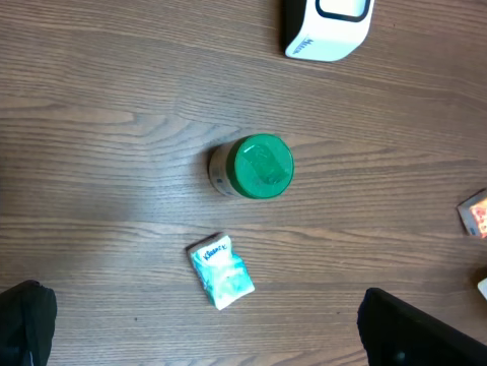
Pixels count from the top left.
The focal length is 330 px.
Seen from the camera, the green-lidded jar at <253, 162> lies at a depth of 32.1 cm.
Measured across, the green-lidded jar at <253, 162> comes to 6.1 cm.
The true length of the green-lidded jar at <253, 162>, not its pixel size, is 9.3 cm.
